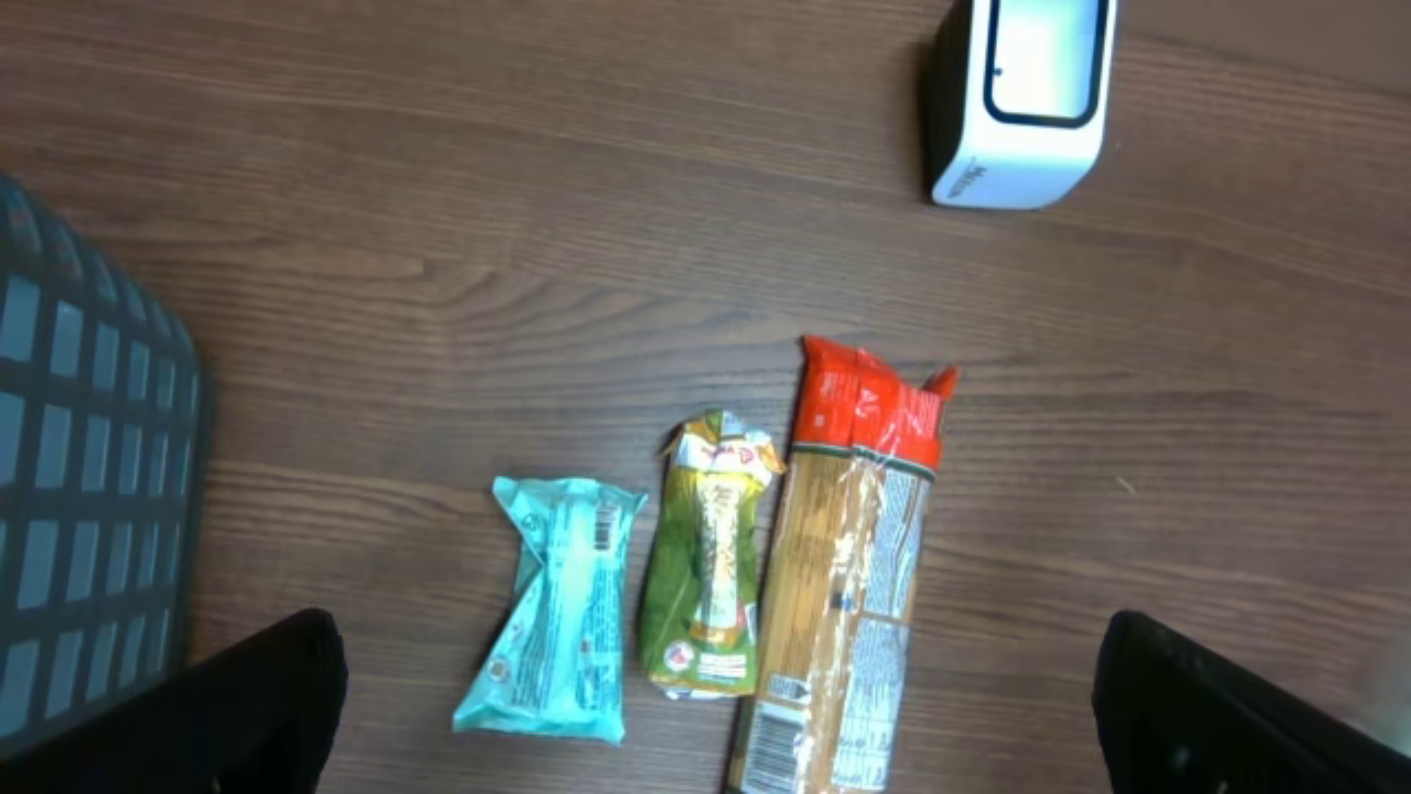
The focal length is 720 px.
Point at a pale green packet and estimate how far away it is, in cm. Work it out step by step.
Pixel: (545, 691)
Opposite edges: (537, 734), (561, 481)
Size in the image = √((561 - 537)² + (734 - 481)²) = 254 px
True size ≈ 12.1 cm
Distance = focal length · true size / size in the image = 720 · 12.1 / 254 = 34.3 cm
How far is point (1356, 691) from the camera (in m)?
0.45
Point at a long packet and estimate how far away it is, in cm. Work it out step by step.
Pixel: (816, 735)
Opposite edges: (770, 563), (913, 589)
Size in the image = √((913 - 770)² + (589 - 563)²) = 145 px
True size ≈ 7.6 cm
Distance = focal length · true size / size in the image = 720 · 7.6 / 145 = 37.7 cm
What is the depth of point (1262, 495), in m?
0.46
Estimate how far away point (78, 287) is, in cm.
24.5
